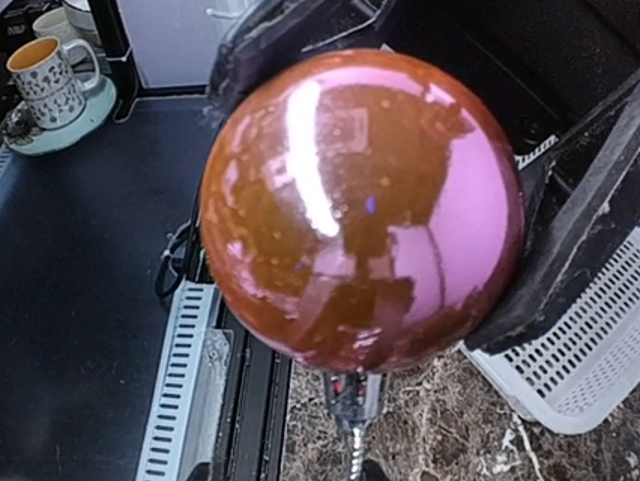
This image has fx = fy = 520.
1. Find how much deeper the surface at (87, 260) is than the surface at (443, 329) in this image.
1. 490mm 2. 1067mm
1
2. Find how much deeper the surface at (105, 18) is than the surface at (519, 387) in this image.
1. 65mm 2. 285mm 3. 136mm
2
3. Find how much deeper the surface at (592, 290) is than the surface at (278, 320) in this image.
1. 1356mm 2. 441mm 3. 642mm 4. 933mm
2
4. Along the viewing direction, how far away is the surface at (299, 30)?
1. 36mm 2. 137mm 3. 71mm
3
